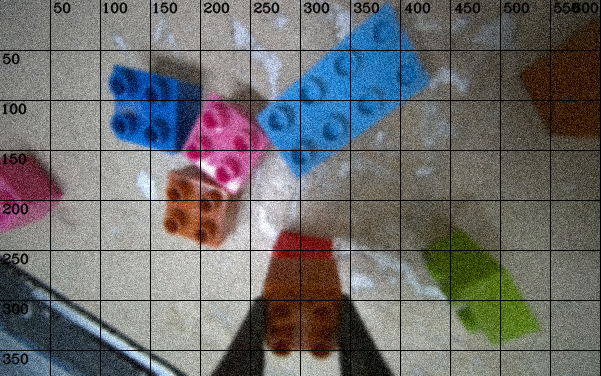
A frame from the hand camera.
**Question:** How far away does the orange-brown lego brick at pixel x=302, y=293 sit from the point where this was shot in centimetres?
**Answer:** Roughly 8 centimetres.

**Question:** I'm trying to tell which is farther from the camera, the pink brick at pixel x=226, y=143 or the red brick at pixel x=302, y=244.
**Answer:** The red brick.

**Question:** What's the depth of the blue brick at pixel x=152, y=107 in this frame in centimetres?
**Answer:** Roughly 10 centimetres.

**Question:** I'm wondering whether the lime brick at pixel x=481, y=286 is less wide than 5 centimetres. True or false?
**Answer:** True.

